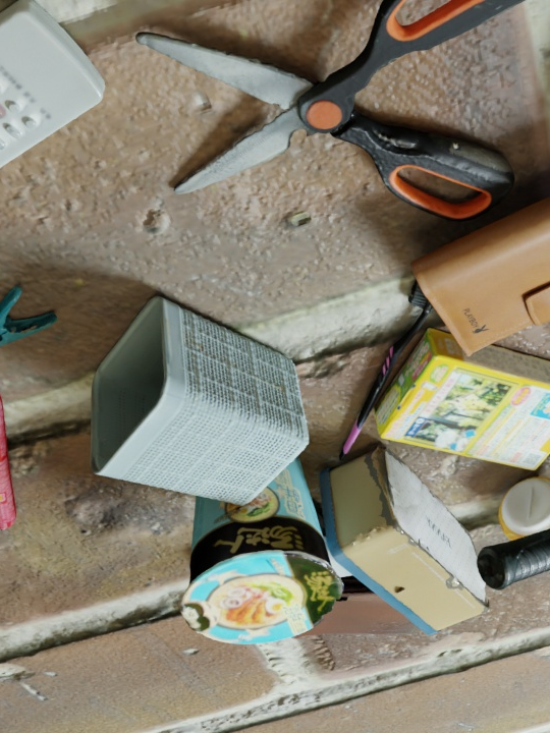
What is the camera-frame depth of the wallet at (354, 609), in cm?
84.8
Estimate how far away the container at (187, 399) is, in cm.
59.9
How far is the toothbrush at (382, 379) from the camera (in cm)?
65.4
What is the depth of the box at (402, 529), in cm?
73.9
